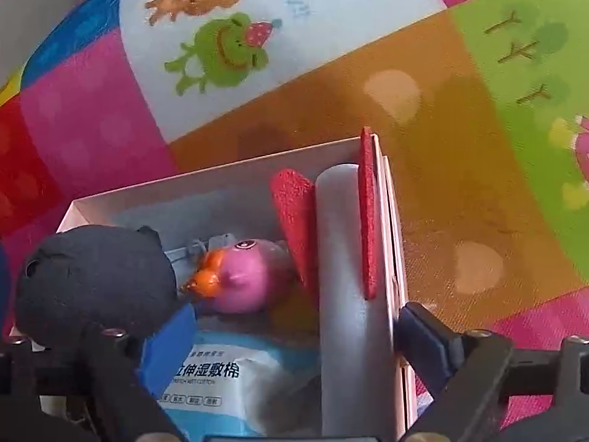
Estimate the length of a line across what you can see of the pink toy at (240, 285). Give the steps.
Real size ≈ 3.2 cm
Edges: (228, 247), (250, 312)
Apparent size = √((250 − 228)² + (312 − 247)²) = 69 px
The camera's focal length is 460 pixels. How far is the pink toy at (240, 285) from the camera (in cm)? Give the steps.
Depth = focal length × real size ÷ apparent size = 460 × 3.2 ÷ 69 = 21.3 cm
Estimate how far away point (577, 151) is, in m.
0.237
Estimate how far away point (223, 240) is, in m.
0.269
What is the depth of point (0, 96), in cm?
32.0
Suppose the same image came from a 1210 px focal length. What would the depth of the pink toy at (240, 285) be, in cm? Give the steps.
Depth = focal length × real size ÷ apparent size = 1210 × 3.2 ÷ 69 = 56.1 cm
